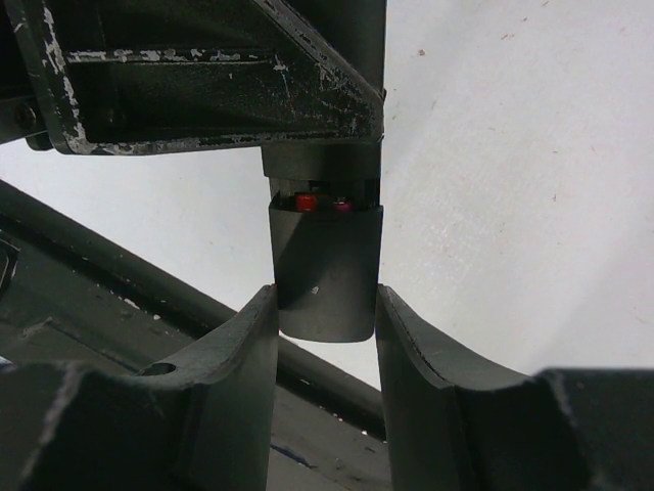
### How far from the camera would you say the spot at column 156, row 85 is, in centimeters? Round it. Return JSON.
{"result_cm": 11}

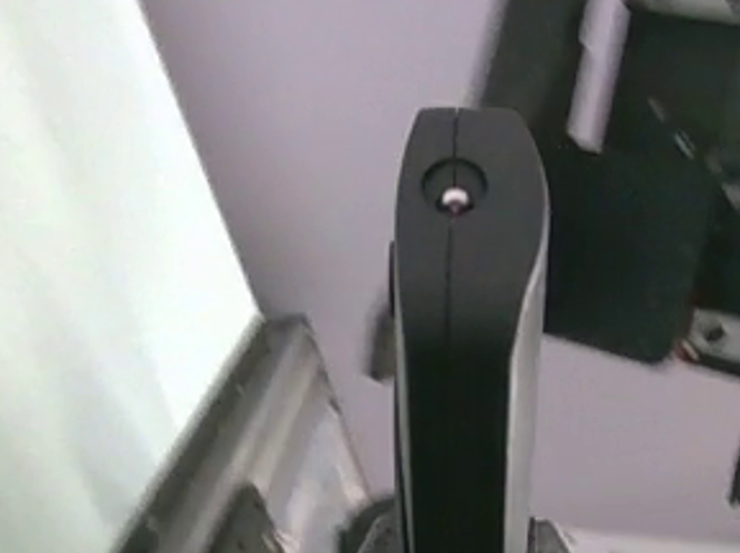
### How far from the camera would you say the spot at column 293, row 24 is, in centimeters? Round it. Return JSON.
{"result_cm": 70}

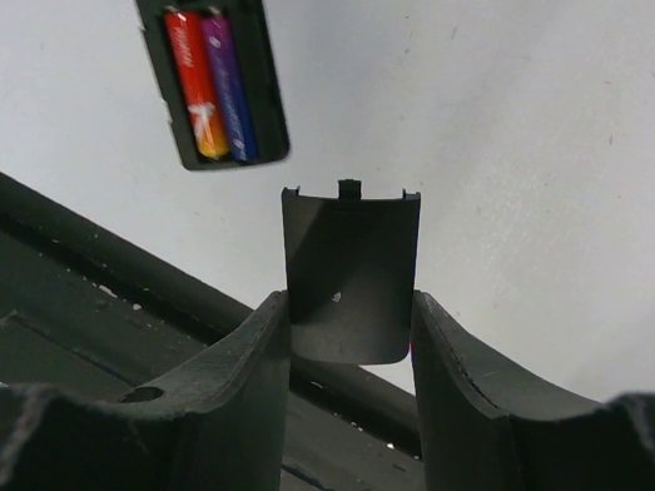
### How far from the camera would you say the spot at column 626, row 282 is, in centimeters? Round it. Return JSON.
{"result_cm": 30}

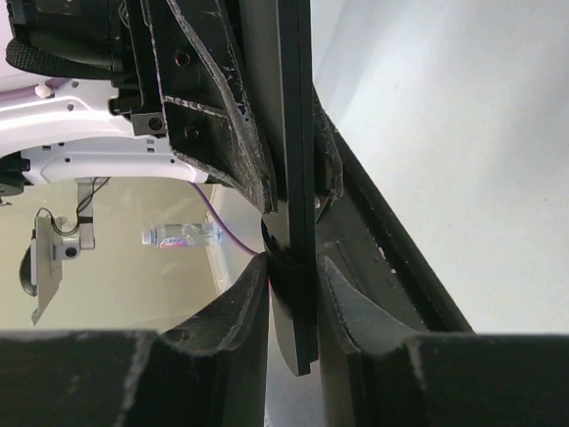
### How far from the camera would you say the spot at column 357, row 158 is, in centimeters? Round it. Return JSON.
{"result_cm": 45}

